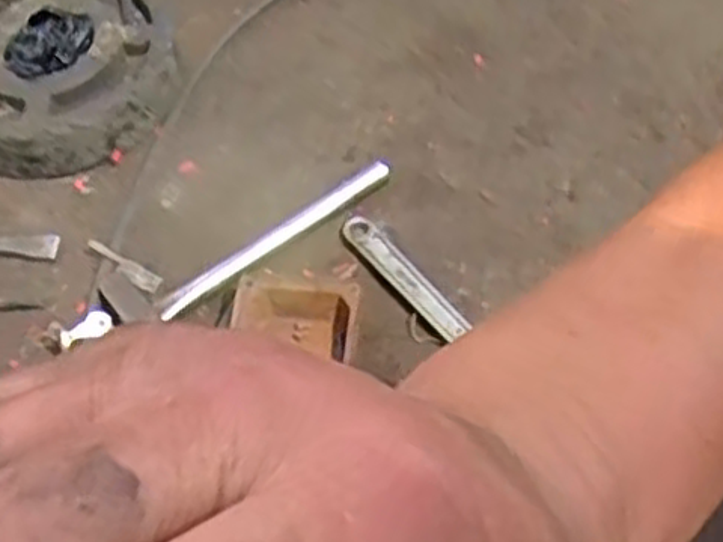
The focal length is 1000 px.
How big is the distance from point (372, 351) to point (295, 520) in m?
0.714

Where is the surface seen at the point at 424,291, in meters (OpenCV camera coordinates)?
(0.053, 0.017, 0.841)

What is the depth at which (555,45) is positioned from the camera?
1.039m

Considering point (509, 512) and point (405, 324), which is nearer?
point (509, 512)

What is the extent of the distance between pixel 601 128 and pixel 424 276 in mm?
240

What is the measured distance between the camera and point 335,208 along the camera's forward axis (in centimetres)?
90.1

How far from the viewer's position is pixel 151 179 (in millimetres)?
978

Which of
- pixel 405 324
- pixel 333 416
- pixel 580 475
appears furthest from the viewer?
pixel 405 324

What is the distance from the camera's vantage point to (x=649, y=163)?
0.906 meters

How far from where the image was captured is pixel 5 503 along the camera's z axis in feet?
0.361

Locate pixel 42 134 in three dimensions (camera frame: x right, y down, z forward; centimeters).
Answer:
(-30.8, -13.2, 96.6)

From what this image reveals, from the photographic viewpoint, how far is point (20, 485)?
11.2 cm

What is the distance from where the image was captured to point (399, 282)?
0.854 metres

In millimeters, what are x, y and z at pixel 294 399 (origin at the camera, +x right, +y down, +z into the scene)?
(-9, 16, 127)

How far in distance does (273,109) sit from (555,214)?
316mm

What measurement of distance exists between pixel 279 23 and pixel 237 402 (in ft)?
3.373

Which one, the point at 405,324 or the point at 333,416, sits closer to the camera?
the point at 333,416

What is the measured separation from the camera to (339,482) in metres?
0.114

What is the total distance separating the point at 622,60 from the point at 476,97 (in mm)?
157

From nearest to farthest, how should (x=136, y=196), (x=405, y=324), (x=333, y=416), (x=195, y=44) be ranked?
1. (x=333, y=416)
2. (x=405, y=324)
3. (x=136, y=196)
4. (x=195, y=44)

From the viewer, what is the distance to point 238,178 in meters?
0.974

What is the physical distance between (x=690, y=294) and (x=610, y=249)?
0.022m
